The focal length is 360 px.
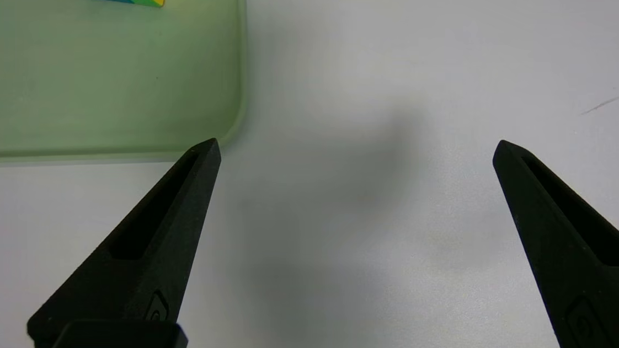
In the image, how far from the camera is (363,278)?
21.2cm

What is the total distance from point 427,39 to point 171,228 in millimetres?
180

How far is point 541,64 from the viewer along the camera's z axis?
194 millimetres

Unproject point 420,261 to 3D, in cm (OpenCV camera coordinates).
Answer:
(6.5, 5.1, 20.7)

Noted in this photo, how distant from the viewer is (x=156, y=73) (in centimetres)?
22.4

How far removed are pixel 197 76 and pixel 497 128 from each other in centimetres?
18.0

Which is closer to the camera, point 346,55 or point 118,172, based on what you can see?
point 346,55

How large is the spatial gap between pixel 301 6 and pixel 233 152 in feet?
0.318

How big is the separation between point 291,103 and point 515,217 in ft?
0.472

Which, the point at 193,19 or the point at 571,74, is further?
the point at 193,19

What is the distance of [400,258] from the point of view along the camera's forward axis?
20.8 centimetres

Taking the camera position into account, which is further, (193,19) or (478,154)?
(193,19)

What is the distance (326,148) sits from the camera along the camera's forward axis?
0.213 meters

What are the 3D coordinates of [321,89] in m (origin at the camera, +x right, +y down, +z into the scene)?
(0.007, -0.051, 0.212)

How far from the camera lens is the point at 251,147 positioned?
0.219 meters

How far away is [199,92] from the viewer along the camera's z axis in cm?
22.1

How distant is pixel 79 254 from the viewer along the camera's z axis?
23.7cm
